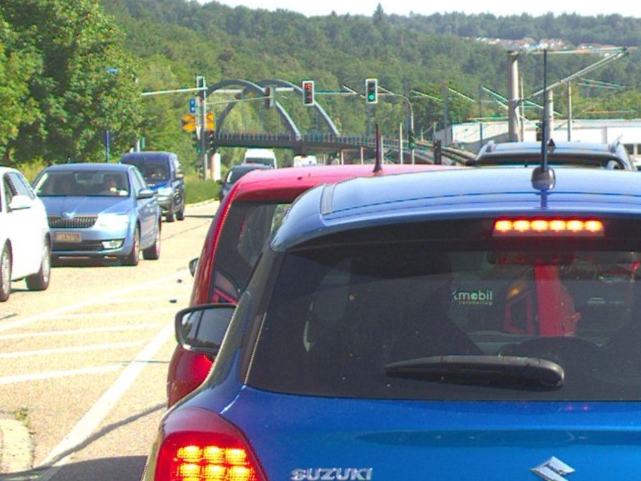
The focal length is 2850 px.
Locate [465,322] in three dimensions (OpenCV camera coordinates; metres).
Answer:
(0.32, 0.18, 6.38)

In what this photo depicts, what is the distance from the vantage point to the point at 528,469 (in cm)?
526

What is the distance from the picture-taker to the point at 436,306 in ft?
17.7

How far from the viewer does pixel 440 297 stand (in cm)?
539

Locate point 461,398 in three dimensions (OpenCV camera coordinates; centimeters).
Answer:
(27, 30, 550)

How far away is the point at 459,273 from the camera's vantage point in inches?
217

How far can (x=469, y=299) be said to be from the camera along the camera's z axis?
598cm

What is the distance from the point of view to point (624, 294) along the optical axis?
5.44 metres

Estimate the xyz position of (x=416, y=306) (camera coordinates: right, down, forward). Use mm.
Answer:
(184, 126, 5426)

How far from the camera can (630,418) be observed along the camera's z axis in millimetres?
5277

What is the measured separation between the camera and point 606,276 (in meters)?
5.37

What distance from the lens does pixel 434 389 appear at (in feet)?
17.6
